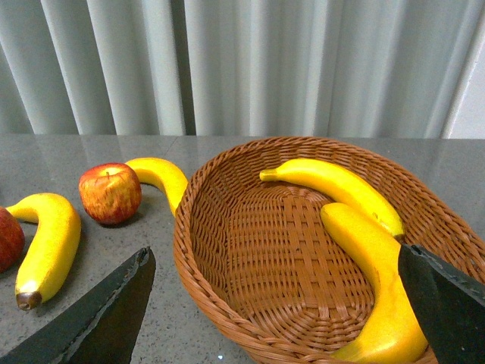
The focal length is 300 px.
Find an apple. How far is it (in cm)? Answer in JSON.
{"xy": [110, 187], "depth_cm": 34.7}
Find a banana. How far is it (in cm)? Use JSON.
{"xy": [44, 268], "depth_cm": 26.9}
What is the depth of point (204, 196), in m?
0.34
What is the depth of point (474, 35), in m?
0.53
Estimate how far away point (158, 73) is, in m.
0.59
